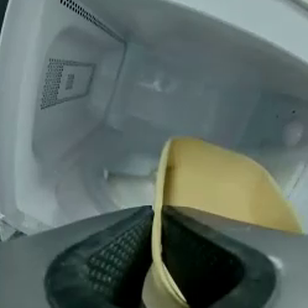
depth reading for the spot at pixel (293, 226) ... 136 mm
the yellow container near (219, 183) to the spot at pixel (288, 167) dist ... 108 mm
more remote of the spot at pixel (53, 199) and the spot at pixel (288, 167) ... the spot at pixel (288, 167)
depth difference (the spot at pixel (213, 199) farther than the spot at pixel (158, 218)) ... 67 mm
the yellow container near (219, 183) depth ... 197 mm
estimated depth of the spot at pixel (11, 133) ... 110 mm
distance camera to the spot at pixel (25, 163) ... 130 mm
